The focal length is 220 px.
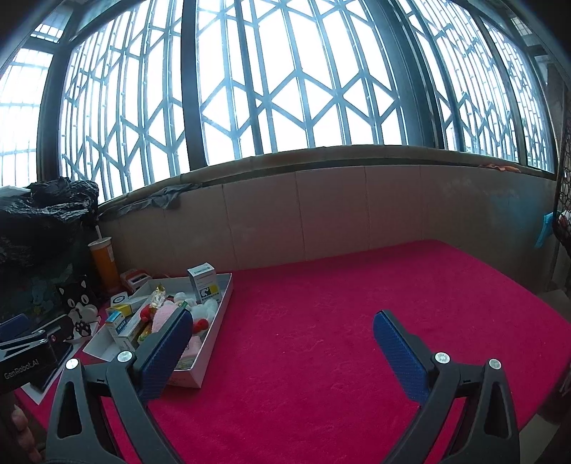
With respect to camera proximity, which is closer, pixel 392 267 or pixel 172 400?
pixel 172 400

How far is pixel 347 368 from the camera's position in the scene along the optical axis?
0.250 metres

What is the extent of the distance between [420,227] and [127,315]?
0.822 m

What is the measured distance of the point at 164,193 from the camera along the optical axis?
56.3cm

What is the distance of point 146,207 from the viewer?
1.867 feet

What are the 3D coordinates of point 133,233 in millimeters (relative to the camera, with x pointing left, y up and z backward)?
(486, 41, -594)

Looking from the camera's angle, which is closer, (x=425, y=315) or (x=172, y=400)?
(x=172, y=400)

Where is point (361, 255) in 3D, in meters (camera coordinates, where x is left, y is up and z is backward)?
(-0.225, -0.025, -0.599)

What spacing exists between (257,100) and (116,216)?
627mm

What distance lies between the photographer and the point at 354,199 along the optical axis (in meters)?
0.578

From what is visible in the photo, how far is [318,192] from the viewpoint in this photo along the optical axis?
57.3cm

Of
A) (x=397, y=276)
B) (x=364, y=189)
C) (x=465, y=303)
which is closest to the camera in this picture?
(x=465, y=303)

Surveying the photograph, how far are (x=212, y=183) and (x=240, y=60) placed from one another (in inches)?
21.97

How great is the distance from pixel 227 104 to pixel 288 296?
0.716m

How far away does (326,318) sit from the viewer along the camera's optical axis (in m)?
0.364

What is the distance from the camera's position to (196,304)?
373 millimetres

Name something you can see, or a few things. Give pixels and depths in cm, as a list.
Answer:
- tray (217, 321): 34.9 cm

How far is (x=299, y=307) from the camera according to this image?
0.410 meters
